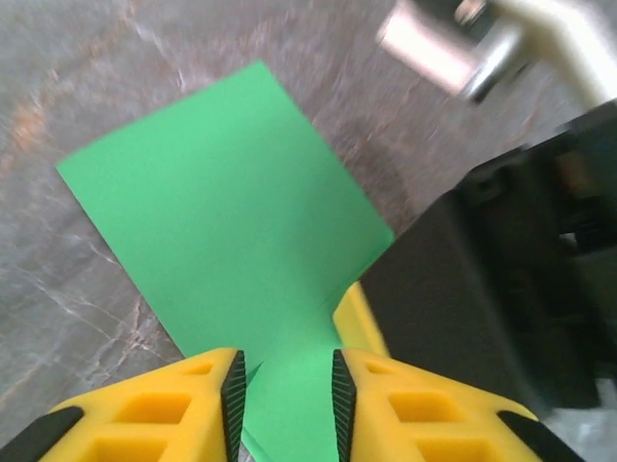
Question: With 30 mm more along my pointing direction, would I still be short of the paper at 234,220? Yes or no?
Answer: Yes.

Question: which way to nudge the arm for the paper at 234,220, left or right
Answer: left

